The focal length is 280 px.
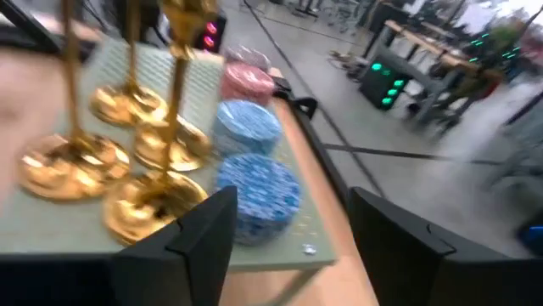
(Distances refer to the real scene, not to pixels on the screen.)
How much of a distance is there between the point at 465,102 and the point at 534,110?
1202 mm

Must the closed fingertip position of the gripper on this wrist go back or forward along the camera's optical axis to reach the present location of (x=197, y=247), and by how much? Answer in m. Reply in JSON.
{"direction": "back", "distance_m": 0.046}

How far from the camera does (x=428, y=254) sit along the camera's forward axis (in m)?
0.06

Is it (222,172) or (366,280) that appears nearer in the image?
(222,172)

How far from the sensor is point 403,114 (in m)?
3.45

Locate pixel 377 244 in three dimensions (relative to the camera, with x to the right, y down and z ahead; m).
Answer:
(0.033, 0.028, 0.083)

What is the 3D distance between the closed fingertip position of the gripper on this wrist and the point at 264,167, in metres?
0.09

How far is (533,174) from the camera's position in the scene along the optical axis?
280.4cm

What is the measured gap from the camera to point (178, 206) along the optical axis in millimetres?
184

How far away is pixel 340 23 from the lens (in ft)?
18.67

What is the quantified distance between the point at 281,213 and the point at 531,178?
147.75 inches

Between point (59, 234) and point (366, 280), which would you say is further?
point (366, 280)

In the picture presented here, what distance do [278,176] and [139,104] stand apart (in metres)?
0.16

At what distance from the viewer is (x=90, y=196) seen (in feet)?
0.58

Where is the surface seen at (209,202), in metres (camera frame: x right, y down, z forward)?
(-0.019, 0.016, 0.087)

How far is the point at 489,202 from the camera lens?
95.57 inches

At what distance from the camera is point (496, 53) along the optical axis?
2.78 meters

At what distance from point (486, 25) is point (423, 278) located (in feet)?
12.85

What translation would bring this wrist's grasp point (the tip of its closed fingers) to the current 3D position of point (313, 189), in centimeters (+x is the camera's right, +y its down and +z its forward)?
(6.4, 4.6, 36.4)

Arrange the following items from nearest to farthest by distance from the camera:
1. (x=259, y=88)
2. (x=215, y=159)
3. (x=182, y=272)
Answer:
(x=182, y=272)
(x=215, y=159)
(x=259, y=88)

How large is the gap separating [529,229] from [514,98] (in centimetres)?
261.0

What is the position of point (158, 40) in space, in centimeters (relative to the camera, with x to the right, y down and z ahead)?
(-23.5, -23.2, 57.4)

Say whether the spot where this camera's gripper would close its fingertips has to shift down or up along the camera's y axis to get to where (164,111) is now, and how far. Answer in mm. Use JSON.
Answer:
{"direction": "up", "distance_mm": 57}

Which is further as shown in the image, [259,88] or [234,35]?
[234,35]

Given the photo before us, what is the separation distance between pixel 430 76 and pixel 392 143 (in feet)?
3.06

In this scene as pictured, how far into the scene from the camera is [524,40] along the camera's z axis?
288.9 centimetres

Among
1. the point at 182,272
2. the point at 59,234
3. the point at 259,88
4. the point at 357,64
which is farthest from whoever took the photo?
the point at 357,64
